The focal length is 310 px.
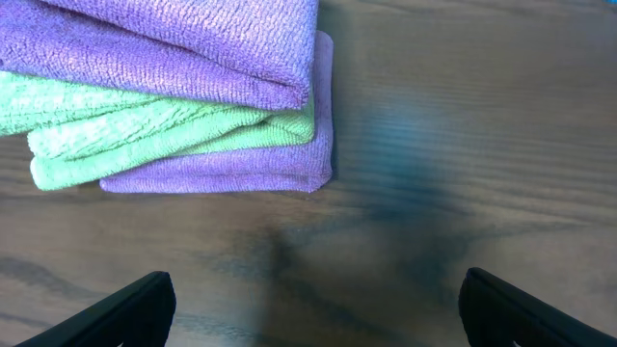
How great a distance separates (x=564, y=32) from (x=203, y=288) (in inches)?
12.79

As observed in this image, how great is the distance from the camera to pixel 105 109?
150 millimetres

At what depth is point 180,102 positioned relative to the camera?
0.500ft

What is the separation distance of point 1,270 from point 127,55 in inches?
6.40

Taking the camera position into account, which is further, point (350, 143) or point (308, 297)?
point (350, 143)

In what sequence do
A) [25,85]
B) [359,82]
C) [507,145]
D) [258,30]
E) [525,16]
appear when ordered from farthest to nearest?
[525,16] → [359,82] → [507,145] → [25,85] → [258,30]

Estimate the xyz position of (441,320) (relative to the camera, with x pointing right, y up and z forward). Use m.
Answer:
(0.068, -0.076, 0.162)

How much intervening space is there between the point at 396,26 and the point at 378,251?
0.616ft

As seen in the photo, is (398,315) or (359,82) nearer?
(398,315)

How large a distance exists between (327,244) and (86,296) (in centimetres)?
14.0

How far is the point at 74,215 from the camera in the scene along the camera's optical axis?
197 millimetres

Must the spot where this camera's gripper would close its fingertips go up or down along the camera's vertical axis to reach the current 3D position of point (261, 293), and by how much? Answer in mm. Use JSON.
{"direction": "down", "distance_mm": 32}

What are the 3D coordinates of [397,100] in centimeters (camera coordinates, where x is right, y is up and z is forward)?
(6.2, 5.3, 22.4)

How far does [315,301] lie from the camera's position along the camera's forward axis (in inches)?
6.64

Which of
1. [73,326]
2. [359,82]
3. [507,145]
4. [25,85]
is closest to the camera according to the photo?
[73,326]

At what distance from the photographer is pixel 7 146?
0.221 meters

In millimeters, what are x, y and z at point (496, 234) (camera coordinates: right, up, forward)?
(107, -35, 179)

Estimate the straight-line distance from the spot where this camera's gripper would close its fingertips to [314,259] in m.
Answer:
0.085

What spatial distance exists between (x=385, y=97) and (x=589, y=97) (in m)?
0.143

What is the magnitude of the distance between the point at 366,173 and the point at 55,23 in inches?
6.64

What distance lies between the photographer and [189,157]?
17.8 centimetres

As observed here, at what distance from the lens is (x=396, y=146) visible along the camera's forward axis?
0.208 metres

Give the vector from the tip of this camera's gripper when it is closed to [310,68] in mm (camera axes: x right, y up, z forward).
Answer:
(1, 77, 34)

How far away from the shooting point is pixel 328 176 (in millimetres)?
186

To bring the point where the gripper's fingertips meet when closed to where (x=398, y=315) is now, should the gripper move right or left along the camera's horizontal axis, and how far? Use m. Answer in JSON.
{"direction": "right", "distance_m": 0.047}

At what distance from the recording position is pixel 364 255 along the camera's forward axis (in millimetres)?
178

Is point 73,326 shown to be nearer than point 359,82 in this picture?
Yes
